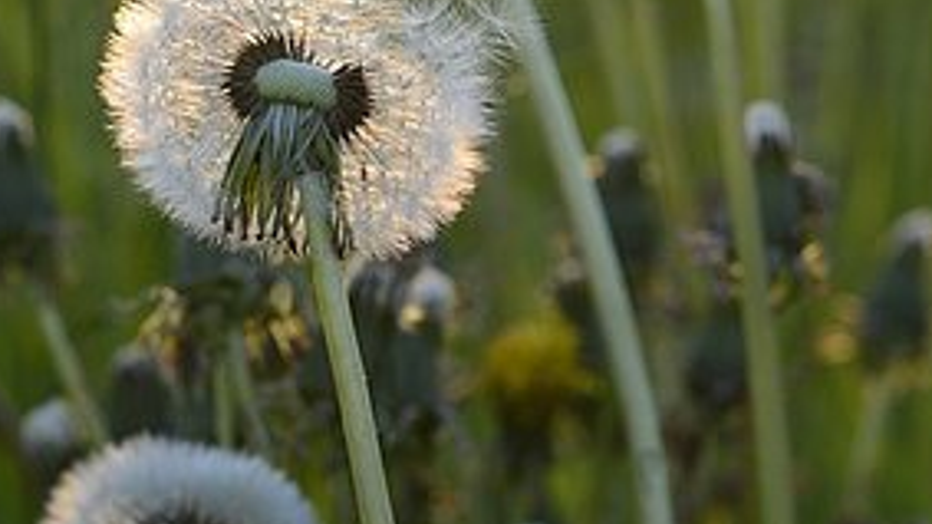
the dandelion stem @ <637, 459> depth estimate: 0.569 m.
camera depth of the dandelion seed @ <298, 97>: 0.464 m.
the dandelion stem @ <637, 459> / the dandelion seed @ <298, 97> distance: 0.120 m.
